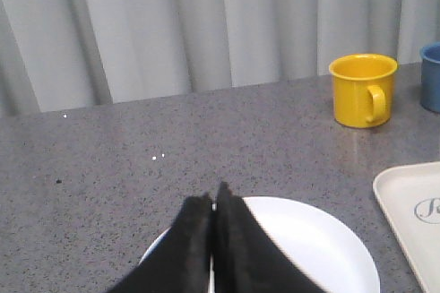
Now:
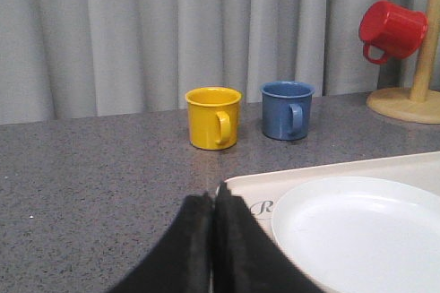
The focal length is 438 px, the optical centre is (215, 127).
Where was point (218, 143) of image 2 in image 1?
[369, 121]
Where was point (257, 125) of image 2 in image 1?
[414, 95]
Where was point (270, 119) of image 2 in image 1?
[432, 89]
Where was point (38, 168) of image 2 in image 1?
[181, 148]
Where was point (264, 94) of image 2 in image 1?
[426, 60]
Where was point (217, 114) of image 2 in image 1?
[368, 88]
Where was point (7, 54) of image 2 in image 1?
[146, 30]
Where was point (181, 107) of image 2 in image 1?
[321, 73]
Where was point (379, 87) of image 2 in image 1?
out of view
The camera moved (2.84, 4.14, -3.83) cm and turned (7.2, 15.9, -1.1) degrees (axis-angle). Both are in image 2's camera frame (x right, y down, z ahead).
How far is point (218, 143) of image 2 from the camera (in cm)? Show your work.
Same point in image 1: (369, 121)
Lens distortion: small
With the camera's turn undone = (369, 121) rotated by (-7.2, -15.9, 1.1) degrees = (242, 177)
Disparity in y = 177 - 143 = 34 px
Pixels from centre = 177 - 127 = 50 px
Depth = (focal length × move down - pixels from centre × move ahead) / disparity = (438 × 4.14 - 50 × (-3.83)) / 34 = (1813.32 - (-191.5)) / 34 = 2004.82 / 34 = 59.0 cm
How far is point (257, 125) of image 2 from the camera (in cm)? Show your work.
Same point in image 1: (414, 95)
Lens distortion: small
With the camera's turn undone = (414, 95) rotated by (-7.2, -15.9, 1.1) degrees = (281, 153)
Disparity in y = 153 - 125 = 28 px
Pixels from centre = 153 - 127 = 26 px
Depth = (focal length × move down - pixels from centre × move ahead) / disparity = (438 × 4.14 - 26 × (-3.83)) / 28 = (1813.32 - (-99.58)) / 28 = 1912.9 / 28 = 68.3 cm
